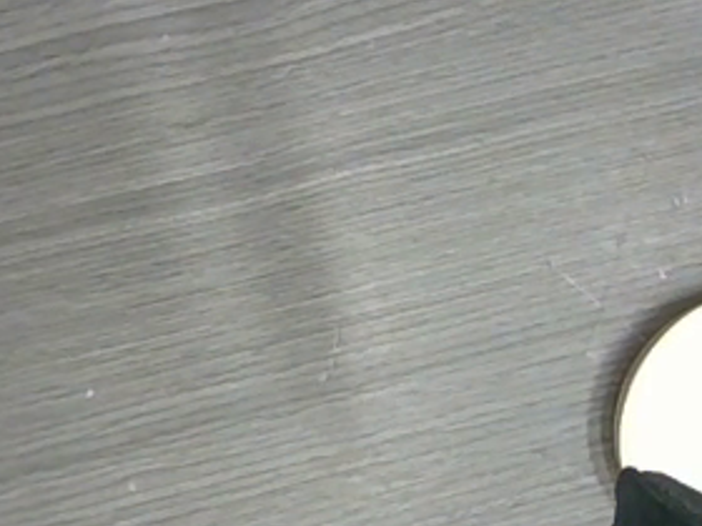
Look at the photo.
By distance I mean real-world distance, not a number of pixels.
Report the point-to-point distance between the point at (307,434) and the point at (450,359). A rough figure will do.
5 centimetres
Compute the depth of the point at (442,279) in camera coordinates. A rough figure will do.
32 centimetres
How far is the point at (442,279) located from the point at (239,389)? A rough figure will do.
7 centimetres
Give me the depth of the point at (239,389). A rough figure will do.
32 centimetres
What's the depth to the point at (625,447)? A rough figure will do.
33 centimetres
